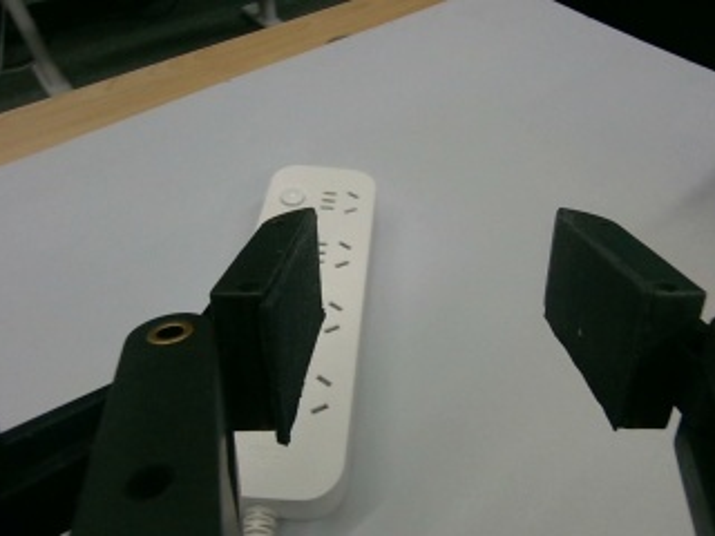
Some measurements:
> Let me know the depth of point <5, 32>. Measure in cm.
156.4 centimeters from the camera.
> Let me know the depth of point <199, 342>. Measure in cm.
7.4 centimeters from the camera.
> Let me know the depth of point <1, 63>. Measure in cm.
160.9 centimeters from the camera.
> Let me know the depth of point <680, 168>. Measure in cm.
37.5 centimeters from the camera.
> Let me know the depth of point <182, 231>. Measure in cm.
33.5 centimeters from the camera.
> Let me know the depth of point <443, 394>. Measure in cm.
25.6 centimeters from the camera.
